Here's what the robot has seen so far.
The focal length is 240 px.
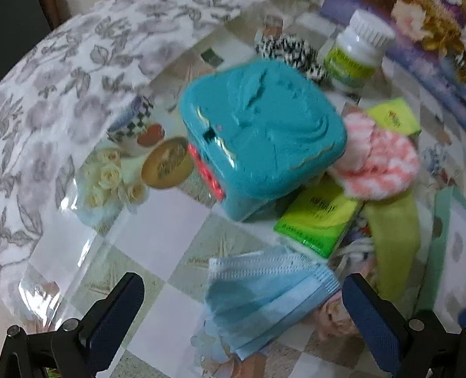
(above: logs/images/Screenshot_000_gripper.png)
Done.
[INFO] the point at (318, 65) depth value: 22 cm
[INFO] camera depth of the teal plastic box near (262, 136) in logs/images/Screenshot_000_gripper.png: 11 cm
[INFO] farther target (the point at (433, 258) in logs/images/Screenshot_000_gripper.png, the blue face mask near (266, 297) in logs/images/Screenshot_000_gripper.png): The point at (433, 258) in logs/images/Screenshot_000_gripper.png
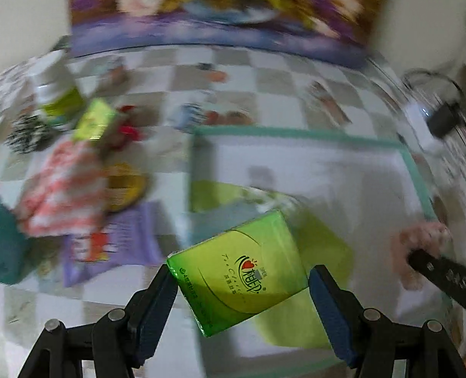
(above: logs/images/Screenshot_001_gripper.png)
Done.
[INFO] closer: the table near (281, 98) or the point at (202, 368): The point at (202, 368)
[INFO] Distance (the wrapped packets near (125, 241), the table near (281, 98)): 26 cm
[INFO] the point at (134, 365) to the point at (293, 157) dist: 24 cm
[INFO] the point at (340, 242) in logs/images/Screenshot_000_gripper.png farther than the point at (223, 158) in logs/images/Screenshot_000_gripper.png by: 6 cm
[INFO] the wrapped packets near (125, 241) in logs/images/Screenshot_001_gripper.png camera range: 18 cm
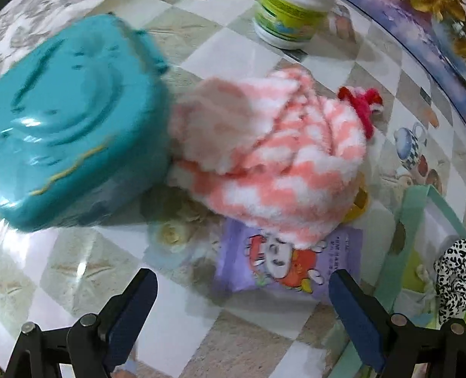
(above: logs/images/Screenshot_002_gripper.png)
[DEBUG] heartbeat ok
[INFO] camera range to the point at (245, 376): 13 cm
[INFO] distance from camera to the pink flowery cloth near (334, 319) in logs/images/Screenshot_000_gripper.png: 15 cm
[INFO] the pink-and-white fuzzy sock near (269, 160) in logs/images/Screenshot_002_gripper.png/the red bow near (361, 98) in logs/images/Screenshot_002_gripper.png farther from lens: The red bow
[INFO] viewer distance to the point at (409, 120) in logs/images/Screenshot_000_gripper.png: 19 cm
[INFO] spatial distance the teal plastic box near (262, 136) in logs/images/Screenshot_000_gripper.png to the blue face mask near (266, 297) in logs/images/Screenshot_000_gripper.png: 10 cm
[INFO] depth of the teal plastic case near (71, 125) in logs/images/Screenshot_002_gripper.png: 6 cm
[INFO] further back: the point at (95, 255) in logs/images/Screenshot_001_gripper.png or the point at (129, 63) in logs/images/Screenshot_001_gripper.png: The point at (129, 63) in logs/images/Screenshot_001_gripper.png
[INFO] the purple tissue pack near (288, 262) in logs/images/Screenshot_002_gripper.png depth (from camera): 13 cm
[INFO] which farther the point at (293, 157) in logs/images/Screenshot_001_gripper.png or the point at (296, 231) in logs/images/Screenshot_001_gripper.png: The point at (293, 157) in logs/images/Screenshot_001_gripper.png
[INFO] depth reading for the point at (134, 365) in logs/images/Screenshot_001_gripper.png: 6 cm
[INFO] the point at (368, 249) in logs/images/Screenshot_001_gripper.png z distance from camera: 21 cm
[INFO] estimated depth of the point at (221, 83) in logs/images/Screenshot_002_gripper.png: 14 cm
